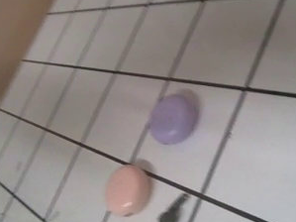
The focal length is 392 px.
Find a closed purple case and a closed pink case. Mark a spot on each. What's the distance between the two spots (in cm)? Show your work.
Closed purple case: at (174, 118), depth ≈ 36.0 cm
Closed pink case: at (127, 188), depth ≈ 36.2 cm
Difference in the image plane ≈ 7.8 cm
Depth difference = 36.2 − 36.0 = 0.2 cm
Total distance = √(difference in the image plane² + depth difference²) = √(7.8² + 0.2²) = 7.8 cm
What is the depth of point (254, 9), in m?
0.376
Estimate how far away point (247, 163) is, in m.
0.310
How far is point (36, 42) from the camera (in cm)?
72.5
